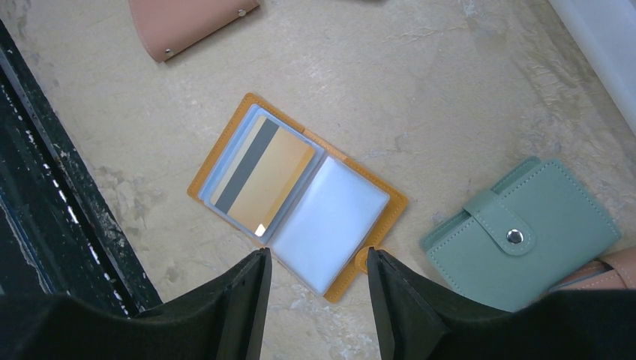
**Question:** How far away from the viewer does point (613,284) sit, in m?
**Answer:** I'd estimate 0.202m.

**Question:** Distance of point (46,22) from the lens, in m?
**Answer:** About 0.320m.

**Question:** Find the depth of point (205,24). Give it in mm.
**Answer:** 268mm or so.

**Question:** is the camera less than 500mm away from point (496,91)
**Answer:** yes

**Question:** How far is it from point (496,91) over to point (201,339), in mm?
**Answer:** Best guess: 253mm.

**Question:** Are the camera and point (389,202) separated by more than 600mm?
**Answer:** no

